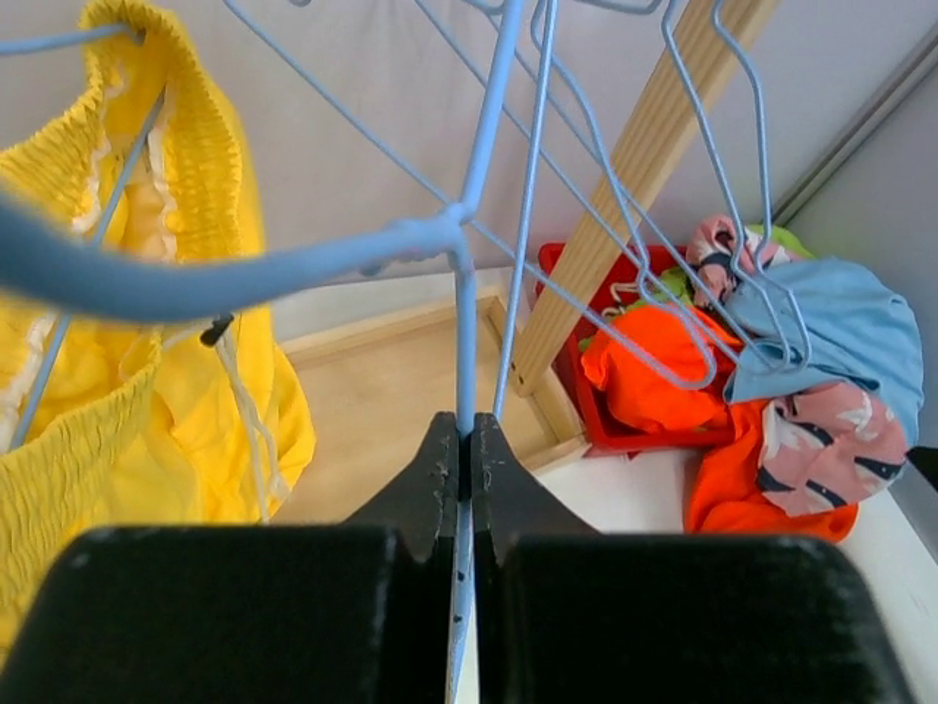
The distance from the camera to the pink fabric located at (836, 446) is 644 millimeters.
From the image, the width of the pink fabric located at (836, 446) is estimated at 157 millimeters.
